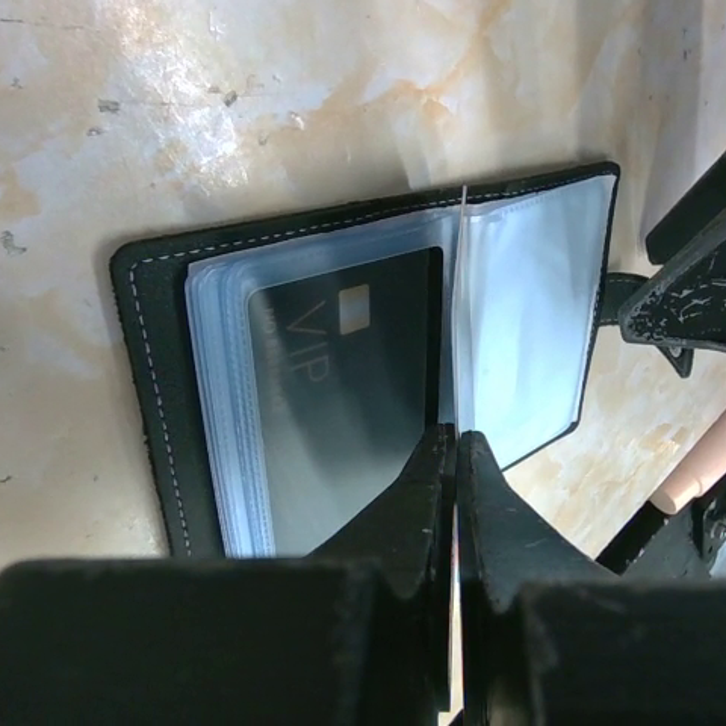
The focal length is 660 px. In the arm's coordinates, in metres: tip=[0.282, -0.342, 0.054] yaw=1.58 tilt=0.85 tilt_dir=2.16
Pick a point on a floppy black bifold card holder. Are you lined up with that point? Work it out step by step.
Floppy black bifold card holder: at (525, 223)
Going straight down, the gripper lands at: (373, 401)
Offset right in the picture: about 0.051 m
Offset up in the picture: about 0.039 m
Picture right, in the arm's axes = (cos(yaw), sin(yaw)) = (cos(1.58), sin(1.58)) = (-0.009, 1.000)
Picture up, in the arm's axes = (-sin(yaw), cos(yaw)) = (-1.000, -0.009)
Move = offset right * picture right + offset up * picture up = 0.051 * (-0.009, 1.000) + 0.039 * (-1.000, -0.009) = (-0.039, 0.051) m
Target = tip + move = (0.282, -0.342) + (-0.039, 0.051) = (0.243, -0.291) m
Length of the move = sqrt((-0.039)^2 + 0.051^2) = 0.064 m
Lined up (within 0.02 m)? 0.064 >= 0.02, so no
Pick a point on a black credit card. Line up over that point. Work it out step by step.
Black credit card: at (347, 324)
Going straight down, the gripper lands at: (373, 401)
Offset right in the picture: about -0.008 m
Offset up in the picture: about 0.023 m
Picture right, in the arm's axes = (cos(yaw), sin(yaw)) = (cos(1.58), sin(1.58)) = (-0.009, 1.000)
Picture up, in the arm's axes = (-sin(yaw), cos(yaw)) = (-1.000, -0.009)
Move = offset right * picture right + offset up * picture up = -0.008 * (-0.009, 1.000) + 0.023 * (-1.000, -0.009) = (-0.023, -0.008) m
Target = tip + move = (0.282, -0.342) + (-0.023, -0.008) = (0.259, -0.350) m
Length of the move = sqrt((-0.023)^2 + (-0.008)^2) = 0.024 m
Already lined up (within 0.02 m)? 0.024 >= 0.02, so no
